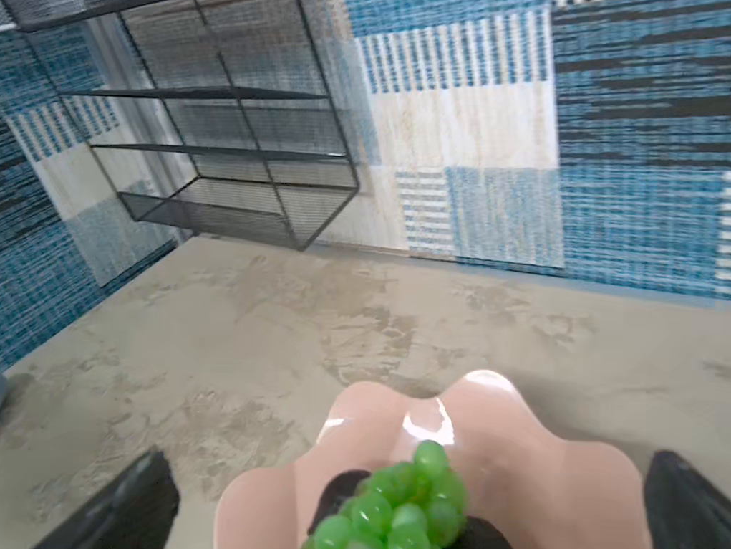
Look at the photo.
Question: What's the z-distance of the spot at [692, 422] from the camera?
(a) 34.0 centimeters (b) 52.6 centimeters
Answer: a

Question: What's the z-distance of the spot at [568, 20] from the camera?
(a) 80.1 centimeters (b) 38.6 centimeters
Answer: b

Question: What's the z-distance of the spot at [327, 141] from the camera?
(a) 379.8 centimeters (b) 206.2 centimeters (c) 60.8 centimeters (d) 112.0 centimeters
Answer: c

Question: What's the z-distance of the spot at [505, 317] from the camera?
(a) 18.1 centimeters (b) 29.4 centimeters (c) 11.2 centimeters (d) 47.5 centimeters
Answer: d

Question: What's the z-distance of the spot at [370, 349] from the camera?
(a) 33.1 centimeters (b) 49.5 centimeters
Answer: b

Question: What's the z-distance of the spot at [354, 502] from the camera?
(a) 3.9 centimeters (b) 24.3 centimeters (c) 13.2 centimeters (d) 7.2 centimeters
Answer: b

